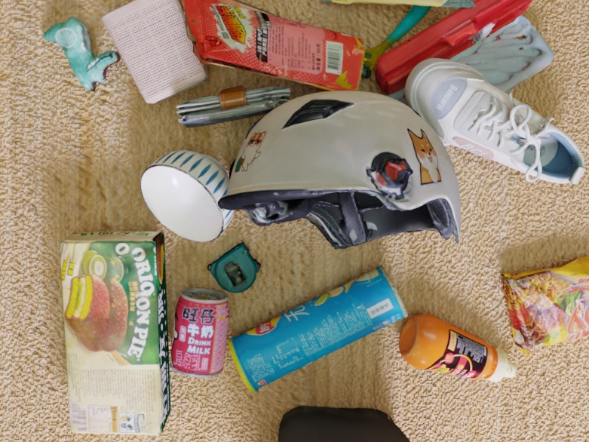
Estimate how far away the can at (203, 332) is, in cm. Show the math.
Endpoints: (204, 288), (196, 377)
True size ≈ 10.9 cm
Size in pixels = √((204 - 196)² + (377 - 288)²) = 89 px
Focal length ≈ 690 px
Depth = focal length × true size / size in pixels = 690 × 10.9 / 89 = 84.5 cm
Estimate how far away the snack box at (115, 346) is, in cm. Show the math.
Endpoints: (113, 231), (121, 434)
True size ≈ 24.4 cm
Size in pixels = √((121 - 113)² + (434 - 231)²) = 203 px
Depth = focal length × true size / size in pixels = 690 × 24.4 / 203 = 82.9 cm
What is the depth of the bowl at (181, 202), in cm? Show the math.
Endpoints: (140, 186), (228, 186)
True size ≈ 10.4 cm
Size in pixels = 228 - 140 = 88 px
Depth = focal length × true size / size in pixels = 690 × 10.4 / 88 = 81.5 cm
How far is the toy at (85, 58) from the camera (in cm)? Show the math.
Endpoints: (57, 23), (104, 82)
True size ≈ 9.1 cm
Size in pixels = √((104 - 57)² + (82 - 23)²) = 75 px
Depth = focal length × true size / size in pixels = 690 × 9.1 / 75 = 83.7 cm
